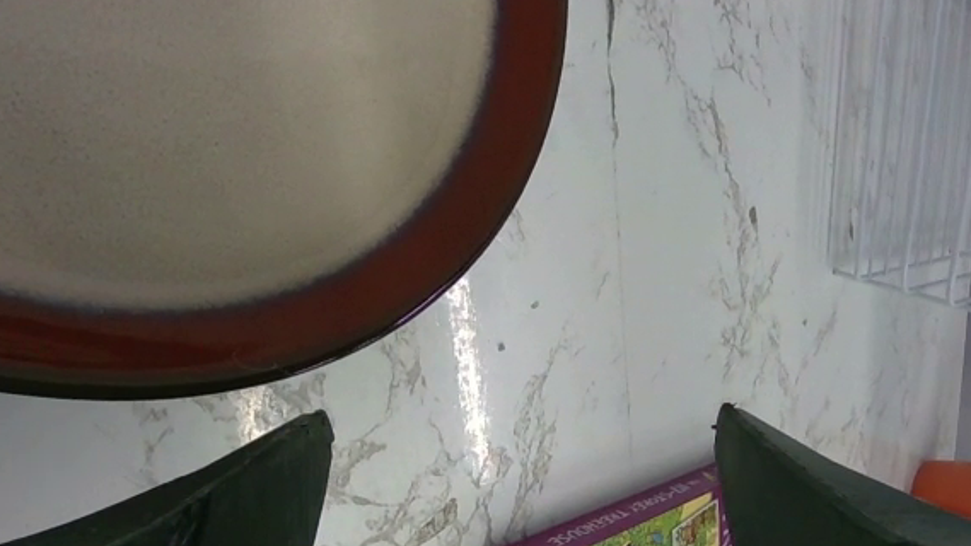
Operator: From the point of view of a person staring straight into this camera, is the glossy plate at [41, 347] toward their right or left?
Robot: right
Operator: Suppose a robot must pull the glossy plate at [41, 347], not push it, so it ends up further off-centre in the image. Which side of the glossy plate at [41, 347] should the gripper hold, right or left?
Robot: left
